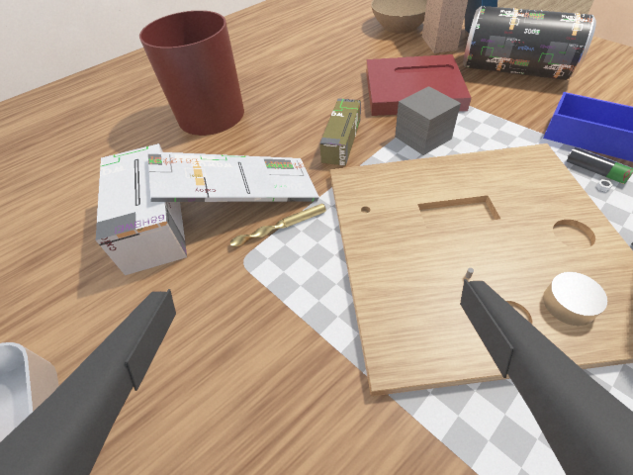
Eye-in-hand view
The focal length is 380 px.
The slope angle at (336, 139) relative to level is 1 deg.
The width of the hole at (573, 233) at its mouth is 3cm.
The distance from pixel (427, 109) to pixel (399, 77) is 11cm.
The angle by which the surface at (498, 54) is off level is 87 deg.
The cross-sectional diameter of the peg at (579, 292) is 3cm.
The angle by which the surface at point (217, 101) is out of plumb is 2 deg.
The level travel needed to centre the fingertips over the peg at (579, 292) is 17cm.
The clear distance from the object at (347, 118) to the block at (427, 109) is 4cm.
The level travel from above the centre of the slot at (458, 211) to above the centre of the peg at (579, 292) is 10cm.
